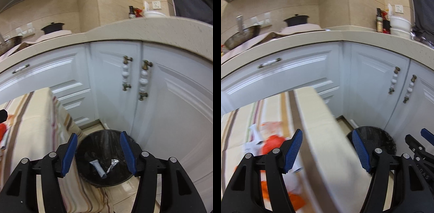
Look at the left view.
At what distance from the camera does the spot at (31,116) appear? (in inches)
It's about 9.1 in away.

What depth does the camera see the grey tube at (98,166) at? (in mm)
Maybe 397 mm.

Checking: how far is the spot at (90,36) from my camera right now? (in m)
Roughly 0.419 m.

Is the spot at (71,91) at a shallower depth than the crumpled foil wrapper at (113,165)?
no

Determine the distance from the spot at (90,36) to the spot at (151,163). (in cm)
Around 55.0 cm.

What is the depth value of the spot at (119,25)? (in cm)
22.1 cm.

